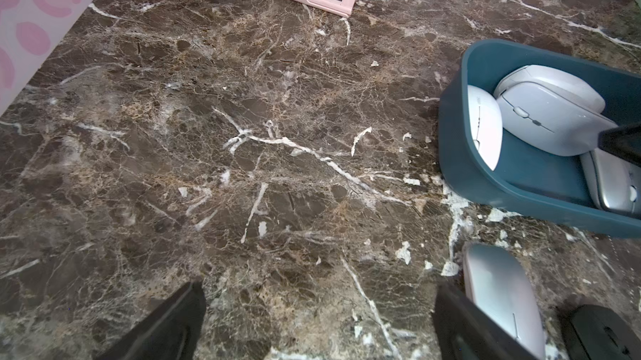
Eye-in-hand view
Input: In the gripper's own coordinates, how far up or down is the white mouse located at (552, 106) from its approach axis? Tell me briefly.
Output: Shift 2.1 cm up.
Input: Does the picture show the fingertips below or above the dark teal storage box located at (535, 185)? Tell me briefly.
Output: In the picture, the fingertips are below the dark teal storage box located at (535, 185).
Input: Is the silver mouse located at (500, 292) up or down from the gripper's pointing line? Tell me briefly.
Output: Move the gripper down.
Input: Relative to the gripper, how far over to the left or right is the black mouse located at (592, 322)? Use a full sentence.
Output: The side-to-side move that centers the gripper on the black mouse located at (592, 322) is 23.6 cm right.
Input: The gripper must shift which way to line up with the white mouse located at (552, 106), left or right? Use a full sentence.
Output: To center on the white mouse located at (552, 106), the arm must translate right.
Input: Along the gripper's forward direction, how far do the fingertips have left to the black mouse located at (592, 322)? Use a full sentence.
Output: The black mouse located at (592, 322) lies ahead of the gripper tips, along the gripper axis, by 6.1 cm.
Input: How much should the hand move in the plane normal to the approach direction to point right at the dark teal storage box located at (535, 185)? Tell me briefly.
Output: Move 24.0 cm right and 5.5 cm down.
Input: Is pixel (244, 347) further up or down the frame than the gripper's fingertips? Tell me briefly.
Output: In the frame, pixel (244, 347) appears further down.
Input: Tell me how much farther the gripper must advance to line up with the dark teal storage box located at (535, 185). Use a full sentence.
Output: Depth-wise, along the approach, the dark teal storage box located at (535, 185) lies in front of the fingers by 16.0 cm.
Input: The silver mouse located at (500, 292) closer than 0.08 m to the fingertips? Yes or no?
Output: No
